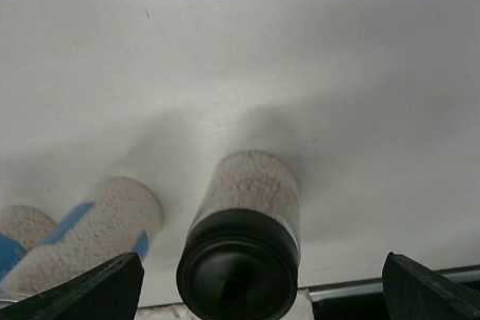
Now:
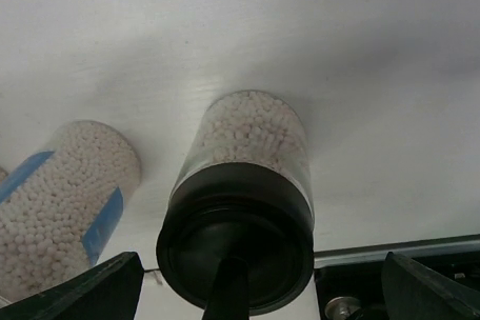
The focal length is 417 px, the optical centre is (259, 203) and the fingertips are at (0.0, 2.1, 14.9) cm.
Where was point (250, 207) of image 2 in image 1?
[247, 242]
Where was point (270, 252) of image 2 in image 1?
[263, 276]
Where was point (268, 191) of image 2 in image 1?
[262, 229]
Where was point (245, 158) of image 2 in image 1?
[247, 205]
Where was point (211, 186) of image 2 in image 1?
[217, 226]
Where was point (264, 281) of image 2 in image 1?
[259, 300]
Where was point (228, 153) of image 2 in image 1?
[234, 201]
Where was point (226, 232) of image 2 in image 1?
[229, 261]
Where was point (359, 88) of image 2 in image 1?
[340, 148]
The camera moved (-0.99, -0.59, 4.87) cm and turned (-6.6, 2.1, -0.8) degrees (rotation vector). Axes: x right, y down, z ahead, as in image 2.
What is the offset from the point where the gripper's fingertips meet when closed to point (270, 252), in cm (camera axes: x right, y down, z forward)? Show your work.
In image 1: (263, 276)
Lens distortion: small
With the camera's turn undone = (263, 276) rotated by (6.6, -2.1, 0.8) degrees = (247, 227)
Disparity in y = 227 - 252 = -25 px
Pixels from centre = 227 - 203 = 24 px
Depth = (focal length × move down - pixels from centre × move ahead) / disparity = (417 × (-0.59) - 24 × 4.87) / (-25) = (-246.03 - 116.88) / (-25) = -362.91 / (-25) = 14.5 cm
Right of the camera = (x - centre x) × depth / focal length = (270 - 259) × 14.5 / 417 = 0.4 cm
Down from the camera = (y - centre y) × depth / focal length = (252 - 203) × 14.5 / 417 = 1.7 cm
From the fingertips = (right, down, depth) - fingertips = (0.4, 1.7, 14.5) - (0.0, 2.1, 14.9) = (0.4, -0.4, -0.4) cm
Between the fingers? yes
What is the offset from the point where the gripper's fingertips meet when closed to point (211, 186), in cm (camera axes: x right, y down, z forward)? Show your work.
In image 1: (217, 226)
Lens distortion: small, but the shift is too small to rely on once the turn is undone
Depth ≈ 15.1 cm
Right of the camera = (x - centre x) × depth / focal length = (211 - 259) × 15.1 / 417 = -1.7 cm
Down from the camera = (y - centre y) × depth / focal length = (186 - 203) × 15.1 / 417 = -0.6 cm
From the fingertips = (right, down, depth) - fingertips = (-1.7, -0.6, 15.1) - (0.0, 2.1, 14.9) = (-1.7, -2.7, 0.2) cm
Between the fingers? no
